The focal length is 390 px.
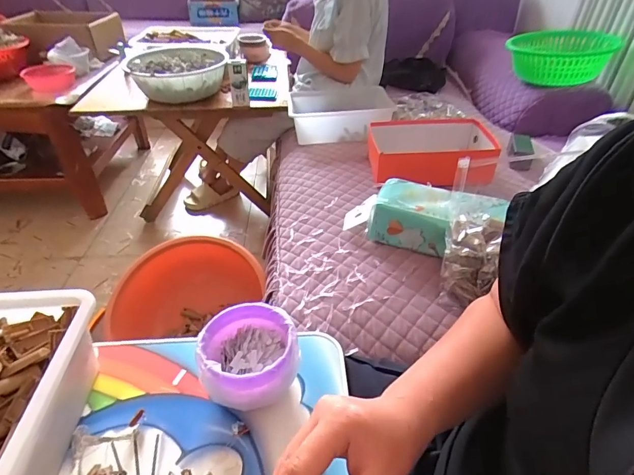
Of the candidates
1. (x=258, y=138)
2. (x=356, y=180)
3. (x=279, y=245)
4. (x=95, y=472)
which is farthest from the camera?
(x=258, y=138)

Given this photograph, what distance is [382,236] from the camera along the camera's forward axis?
2.627 ft

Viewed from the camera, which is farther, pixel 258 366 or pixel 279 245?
pixel 279 245

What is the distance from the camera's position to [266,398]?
44.0 cm

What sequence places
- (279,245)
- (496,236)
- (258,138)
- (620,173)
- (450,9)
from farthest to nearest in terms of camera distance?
(450,9) → (258,138) → (279,245) → (496,236) → (620,173)

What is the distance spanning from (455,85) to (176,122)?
125.1 cm

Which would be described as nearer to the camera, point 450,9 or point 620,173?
point 620,173

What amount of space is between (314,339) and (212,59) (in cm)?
107.3

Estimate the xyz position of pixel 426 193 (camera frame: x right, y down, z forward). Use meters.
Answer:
(0.231, -0.093, 0.817)

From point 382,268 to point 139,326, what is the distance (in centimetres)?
61.3

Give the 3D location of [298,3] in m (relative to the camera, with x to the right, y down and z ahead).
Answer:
(-0.084, -1.085, 1.799)

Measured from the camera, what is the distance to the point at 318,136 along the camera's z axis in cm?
121.5

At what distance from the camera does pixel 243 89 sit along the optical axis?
3.914ft

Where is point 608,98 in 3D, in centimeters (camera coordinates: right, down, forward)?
(104.5, -49.9, 139.1)

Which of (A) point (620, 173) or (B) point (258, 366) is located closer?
(A) point (620, 173)

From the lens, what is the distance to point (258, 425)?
0.454 metres

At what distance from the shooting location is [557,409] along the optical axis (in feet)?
0.759

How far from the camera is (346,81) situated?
1.463 m

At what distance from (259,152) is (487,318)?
1.279 m

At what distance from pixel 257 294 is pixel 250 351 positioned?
475 mm

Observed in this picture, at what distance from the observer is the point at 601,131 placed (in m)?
0.931

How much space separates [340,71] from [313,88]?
11.3 centimetres

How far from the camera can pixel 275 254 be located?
0.845 meters
